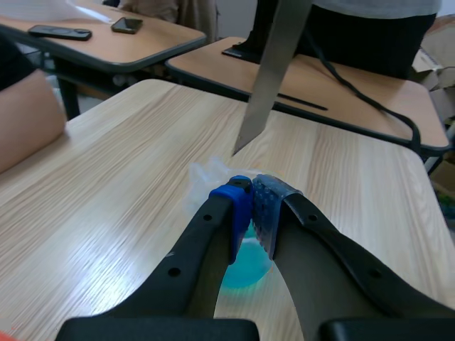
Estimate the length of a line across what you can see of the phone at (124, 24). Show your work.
Physical span ≈ 8.7 cm
Endpoints: (113, 23), (140, 27)
Apparent span = √((140 - 113)² + (27 - 23)²) = 27 px
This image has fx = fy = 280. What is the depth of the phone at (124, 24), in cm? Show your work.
Depth = focal length · physical span / apparent span = 280 · 8.7 / 27 = 90.2 cm
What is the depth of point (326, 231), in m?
0.082
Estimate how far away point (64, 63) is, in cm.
101.5
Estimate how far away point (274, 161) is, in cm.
45.8
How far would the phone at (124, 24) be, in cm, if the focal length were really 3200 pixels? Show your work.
Depth = focal length · physical span / apparent span = 3200 · 8.7 / 27 = 1031.1 cm
